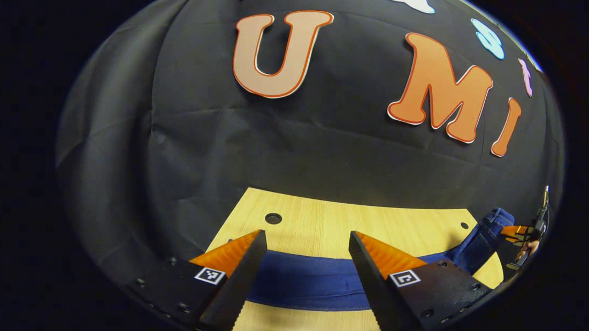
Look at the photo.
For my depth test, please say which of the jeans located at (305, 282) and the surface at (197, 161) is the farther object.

The surface at (197, 161).

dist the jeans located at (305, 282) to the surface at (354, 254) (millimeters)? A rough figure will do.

317 mm.

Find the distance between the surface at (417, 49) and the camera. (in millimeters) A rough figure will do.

225 mm.

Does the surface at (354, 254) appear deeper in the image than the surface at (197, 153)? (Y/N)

N.

